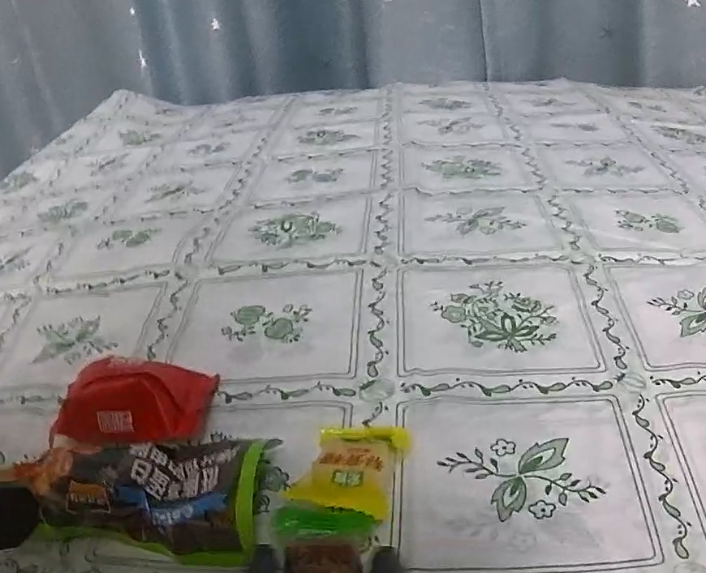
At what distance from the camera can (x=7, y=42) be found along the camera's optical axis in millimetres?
654

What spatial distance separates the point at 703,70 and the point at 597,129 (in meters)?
0.296

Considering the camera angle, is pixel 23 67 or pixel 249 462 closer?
pixel 249 462

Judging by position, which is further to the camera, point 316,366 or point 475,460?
point 316,366

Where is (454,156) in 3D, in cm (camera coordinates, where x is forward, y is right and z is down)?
(42.1, 7.1, -9.4)

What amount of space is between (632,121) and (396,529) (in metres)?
0.443

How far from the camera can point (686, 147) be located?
0.423 meters

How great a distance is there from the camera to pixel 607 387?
0.213m

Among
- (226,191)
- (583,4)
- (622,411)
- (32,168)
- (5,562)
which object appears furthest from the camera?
(583,4)

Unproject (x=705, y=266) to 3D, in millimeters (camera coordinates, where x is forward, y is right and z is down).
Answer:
(277, 181, -19)

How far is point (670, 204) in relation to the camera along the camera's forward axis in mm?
338

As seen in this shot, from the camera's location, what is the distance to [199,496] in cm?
16.9

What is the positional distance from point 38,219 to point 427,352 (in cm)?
34.0

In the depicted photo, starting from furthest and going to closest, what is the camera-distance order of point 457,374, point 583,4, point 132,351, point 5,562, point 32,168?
point 583,4 → point 32,168 → point 132,351 → point 457,374 → point 5,562

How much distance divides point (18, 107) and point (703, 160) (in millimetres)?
775

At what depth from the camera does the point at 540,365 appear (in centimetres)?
22.7

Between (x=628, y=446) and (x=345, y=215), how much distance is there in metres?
0.212

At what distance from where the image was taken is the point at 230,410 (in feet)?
0.737

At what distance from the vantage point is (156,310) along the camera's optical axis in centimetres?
29.1

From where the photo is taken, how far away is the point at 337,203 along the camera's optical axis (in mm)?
367

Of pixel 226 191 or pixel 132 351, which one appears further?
pixel 226 191

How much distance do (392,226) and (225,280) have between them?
0.095m

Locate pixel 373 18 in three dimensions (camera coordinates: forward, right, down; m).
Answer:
(0.627, 0.025, -0.300)
